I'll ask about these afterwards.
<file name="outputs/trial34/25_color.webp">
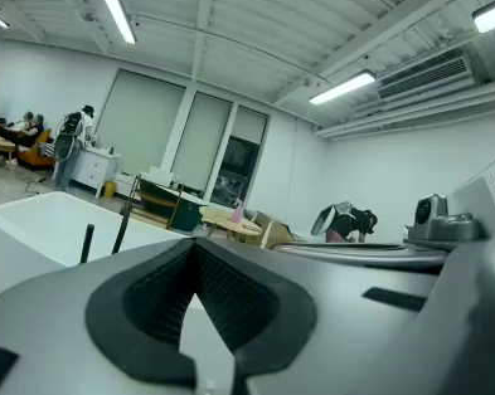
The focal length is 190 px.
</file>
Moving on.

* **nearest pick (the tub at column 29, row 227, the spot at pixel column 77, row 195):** The tub at column 29, row 227.
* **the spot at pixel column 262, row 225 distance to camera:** 287 centimeters.
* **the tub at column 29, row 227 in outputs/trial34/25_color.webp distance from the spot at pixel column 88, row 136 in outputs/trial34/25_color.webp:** 241 centimeters.
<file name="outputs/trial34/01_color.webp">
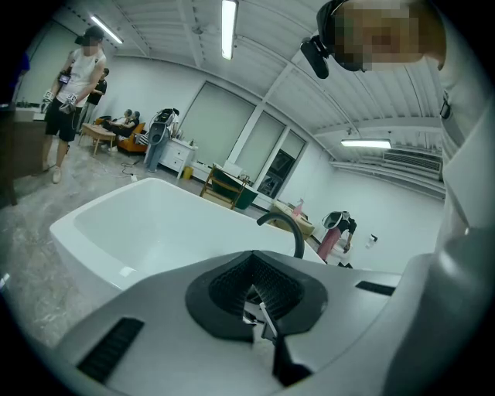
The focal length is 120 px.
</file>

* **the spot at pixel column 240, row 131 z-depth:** 279 centimeters.
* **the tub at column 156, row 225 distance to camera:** 72 centimeters.
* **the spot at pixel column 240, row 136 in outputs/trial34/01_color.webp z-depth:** 277 centimeters.
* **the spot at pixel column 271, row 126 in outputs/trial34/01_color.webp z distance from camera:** 286 centimeters.
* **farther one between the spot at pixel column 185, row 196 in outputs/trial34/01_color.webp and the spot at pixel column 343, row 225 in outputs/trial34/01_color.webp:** The spot at pixel column 343, row 225 in outputs/trial34/01_color.webp.
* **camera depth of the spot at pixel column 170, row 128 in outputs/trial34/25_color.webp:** 321 centimeters.
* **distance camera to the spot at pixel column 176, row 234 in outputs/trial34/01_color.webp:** 79 centimeters.
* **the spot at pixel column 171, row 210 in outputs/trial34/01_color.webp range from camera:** 76 centimeters.
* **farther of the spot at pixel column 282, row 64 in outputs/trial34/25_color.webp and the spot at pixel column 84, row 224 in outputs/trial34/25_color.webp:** The spot at pixel column 282, row 64 in outputs/trial34/25_color.webp.
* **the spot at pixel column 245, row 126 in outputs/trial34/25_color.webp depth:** 367 centimeters.
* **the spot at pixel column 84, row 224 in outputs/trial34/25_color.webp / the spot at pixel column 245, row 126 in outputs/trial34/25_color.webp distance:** 331 centimeters.
